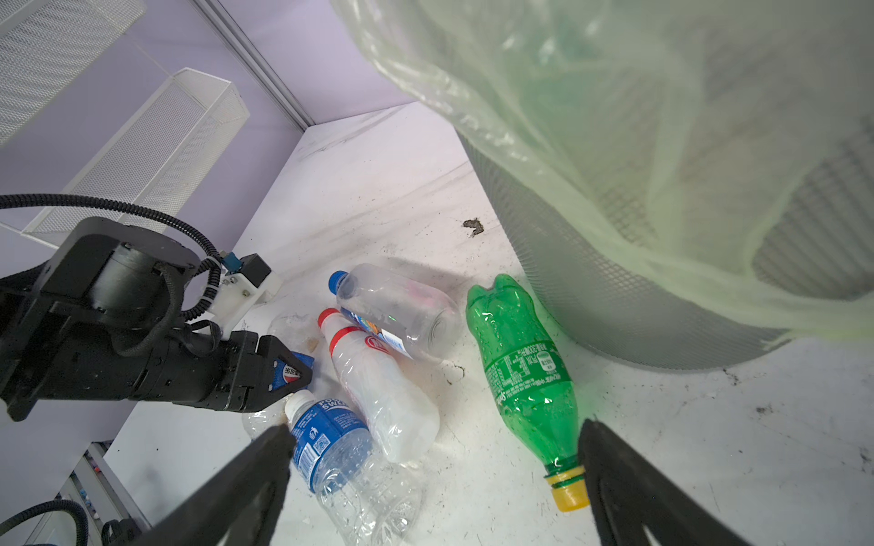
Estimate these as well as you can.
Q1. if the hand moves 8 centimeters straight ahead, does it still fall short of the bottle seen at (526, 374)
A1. Yes.

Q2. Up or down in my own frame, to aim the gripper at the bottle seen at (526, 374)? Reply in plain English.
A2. In the gripper's frame, pointing straight at the bottle seen at (526, 374) requires the gripper to move down.

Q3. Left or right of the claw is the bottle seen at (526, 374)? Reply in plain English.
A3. Compared with the jaws, the bottle seen at (526, 374) is off to the right.

